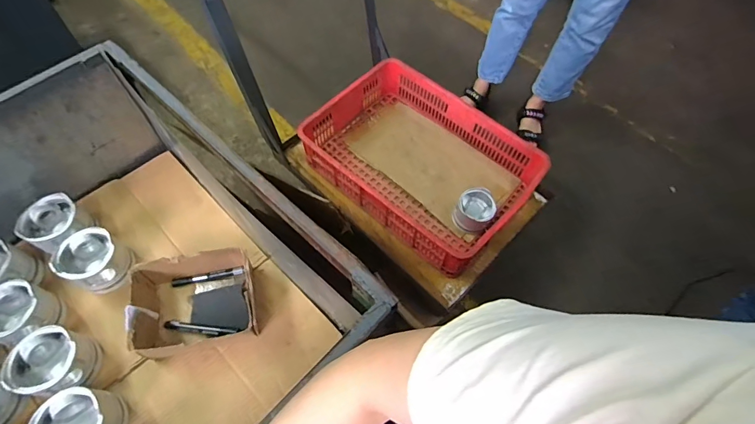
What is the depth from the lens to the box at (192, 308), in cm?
75.0
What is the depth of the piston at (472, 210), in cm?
115.4
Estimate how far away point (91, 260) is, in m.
0.737
